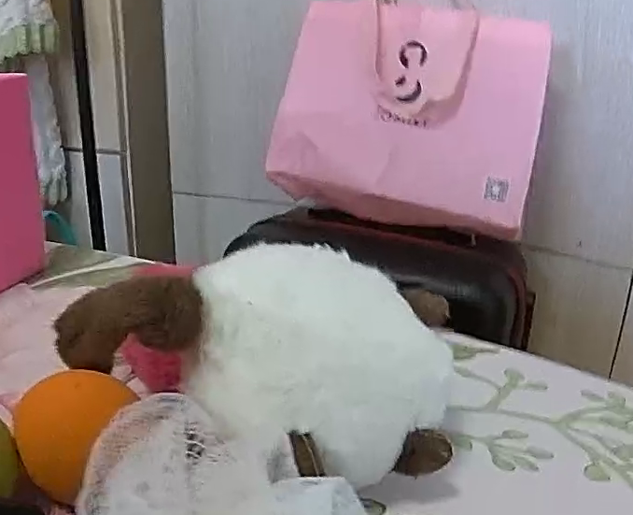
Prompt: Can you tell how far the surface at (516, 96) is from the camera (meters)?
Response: Around 0.743 m.

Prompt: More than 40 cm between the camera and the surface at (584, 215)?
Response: yes

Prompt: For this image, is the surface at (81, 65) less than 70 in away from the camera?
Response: yes

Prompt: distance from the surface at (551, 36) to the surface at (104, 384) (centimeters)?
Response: I'd say 70.8 cm.

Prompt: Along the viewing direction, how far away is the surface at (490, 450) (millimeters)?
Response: Approximately 230 mm.

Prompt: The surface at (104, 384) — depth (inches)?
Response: Its depth is about 7.3 in.

